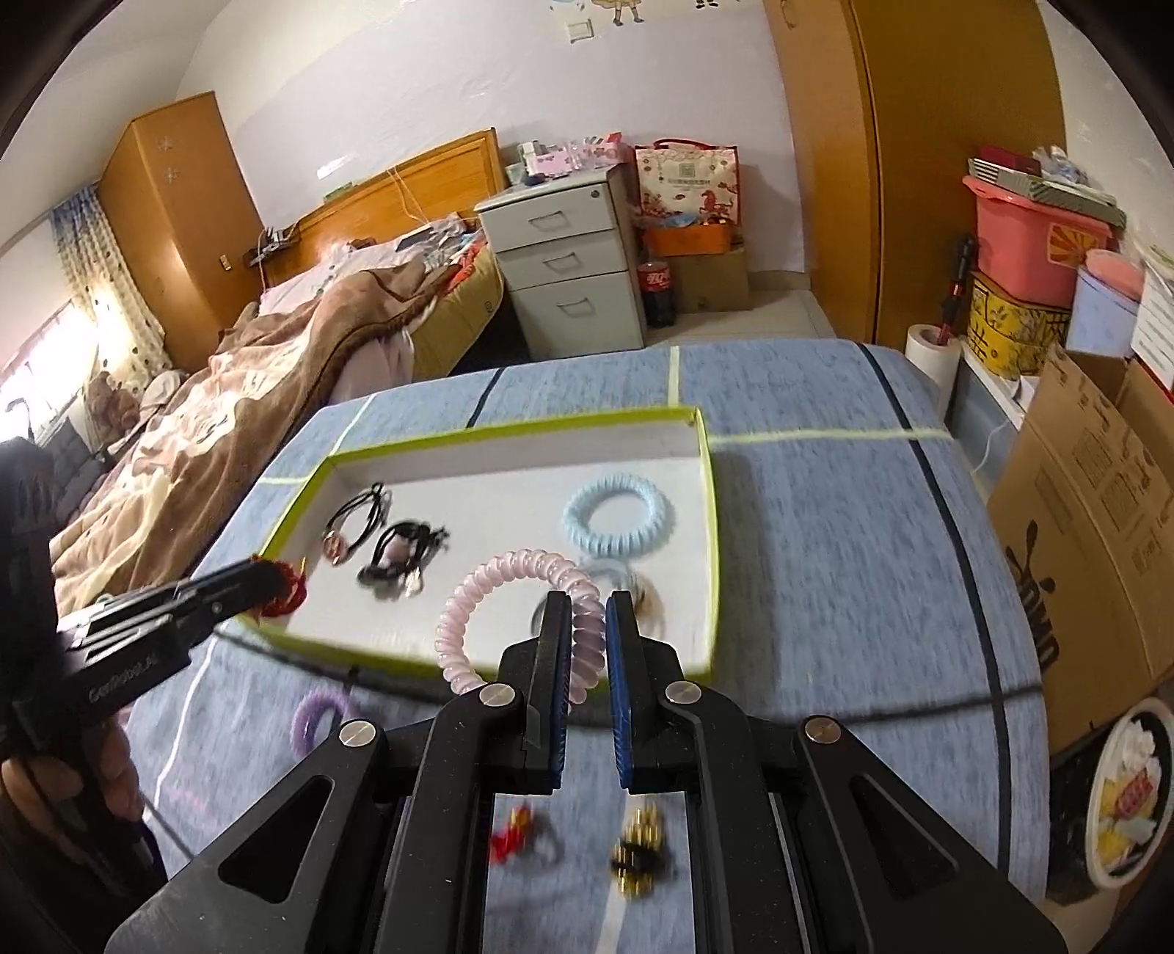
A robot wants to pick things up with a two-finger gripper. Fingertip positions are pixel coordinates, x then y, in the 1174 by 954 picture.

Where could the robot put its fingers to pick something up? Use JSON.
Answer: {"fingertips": [[372, 608], [428, 514]]}

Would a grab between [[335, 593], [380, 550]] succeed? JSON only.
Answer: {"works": false, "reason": "misses"}

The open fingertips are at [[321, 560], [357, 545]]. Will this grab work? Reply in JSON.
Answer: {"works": true}

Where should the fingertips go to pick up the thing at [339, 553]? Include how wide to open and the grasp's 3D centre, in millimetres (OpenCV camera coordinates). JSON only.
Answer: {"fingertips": [[318, 572], [359, 531]], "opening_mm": 40, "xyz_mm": [-163, 39, 268]}

